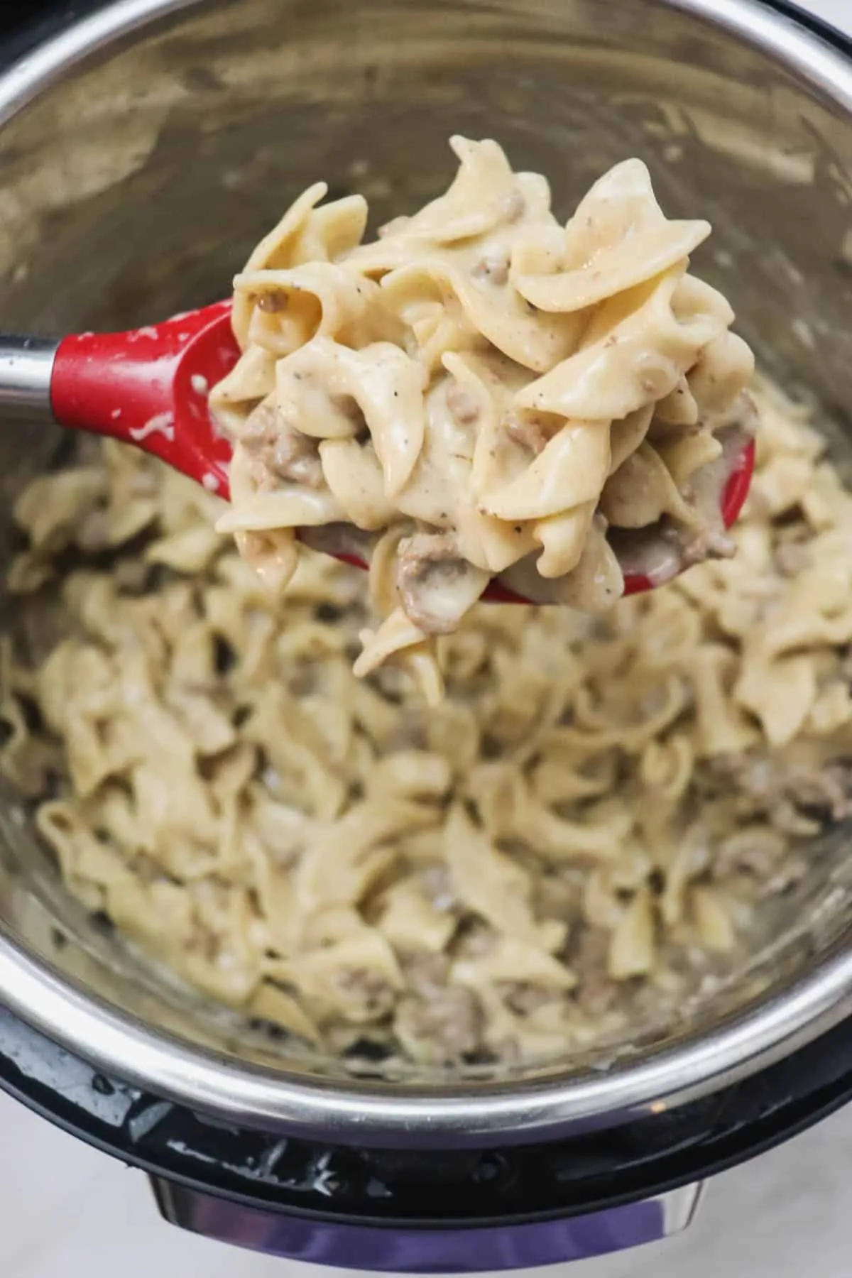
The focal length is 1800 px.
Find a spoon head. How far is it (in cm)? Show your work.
Location: (216, 451)
Endpoints: (175, 395), (727, 528)
Size in pixels = √((727 - 175)² + (528 - 395)²) = 568 px
True size ≈ 10.0 cm
Distance from the camera = focal length × true size / size in pixels = 1800 × 10.0 / 568 = 31.7 cm
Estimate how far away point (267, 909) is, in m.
0.35
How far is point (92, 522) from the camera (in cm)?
37.4
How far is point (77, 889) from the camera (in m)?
0.34
